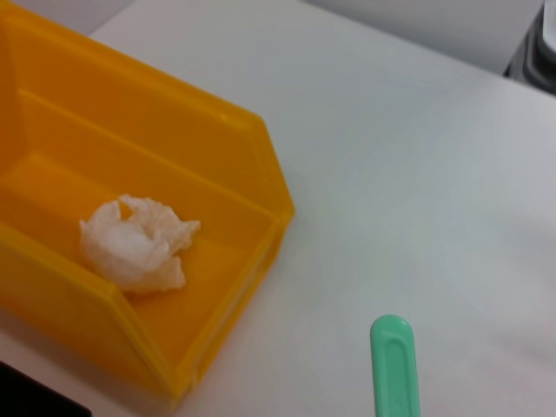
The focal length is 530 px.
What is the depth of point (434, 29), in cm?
62.0
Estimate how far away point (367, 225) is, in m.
0.43
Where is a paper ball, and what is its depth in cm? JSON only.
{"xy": [137, 243], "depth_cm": 32.3}
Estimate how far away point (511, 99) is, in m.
0.58
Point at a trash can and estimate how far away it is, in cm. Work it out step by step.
Location: (261, 173)
Endpoints: (44, 332), (163, 73)
Size in the image = sqrt((163 - 44)^2 + (332 - 73)^2) = 285 px
Actual size: about 16.8 cm
Depth = focal length * actual size / size in the image = 530 * 16.8 / 285 = 31.2 cm
